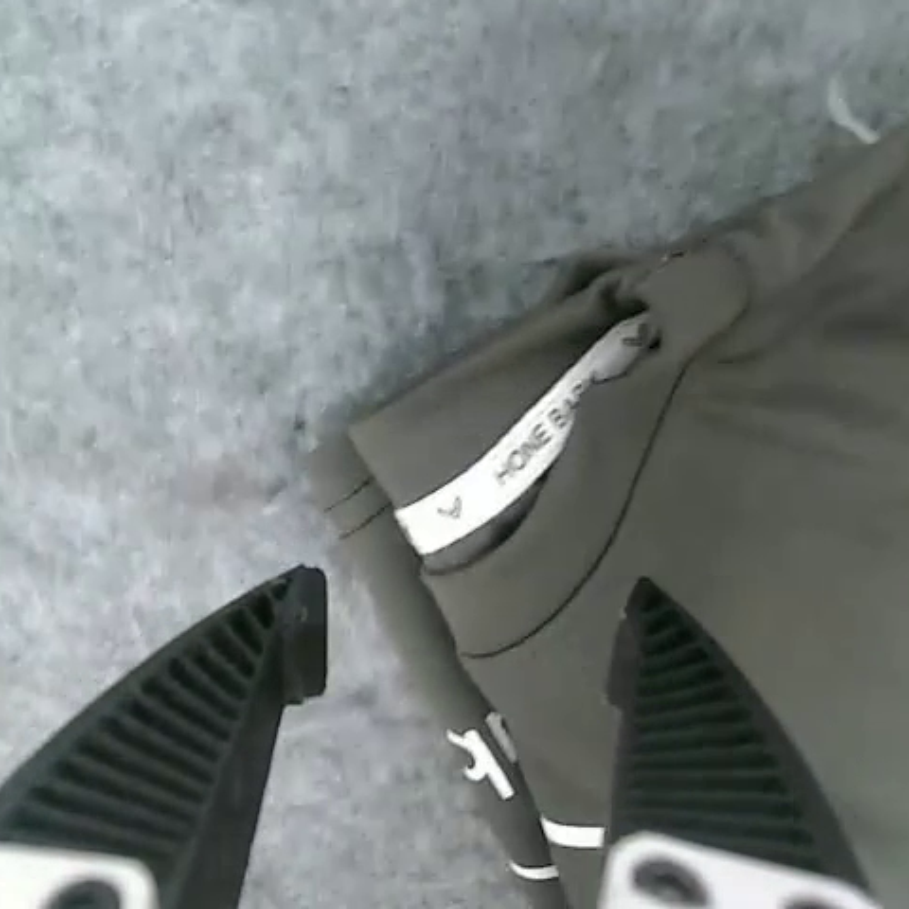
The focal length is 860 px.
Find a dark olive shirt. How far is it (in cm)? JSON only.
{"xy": [788, 474], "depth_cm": 15.0}
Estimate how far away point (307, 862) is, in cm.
20.2
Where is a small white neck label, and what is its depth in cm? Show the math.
Pixel: (521, 445)
Edge pixels: (412, 542), (651, 341)
Size in the image = √((651 - 412)² + (542 - 341)²) = 312 px
Actual size ≈ 5.5 cm
Depth = focal length · actual size / size in the image = 860 · 5.5 / 312 = 15.2 cm
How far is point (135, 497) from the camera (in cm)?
17.9
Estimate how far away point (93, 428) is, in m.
0.176
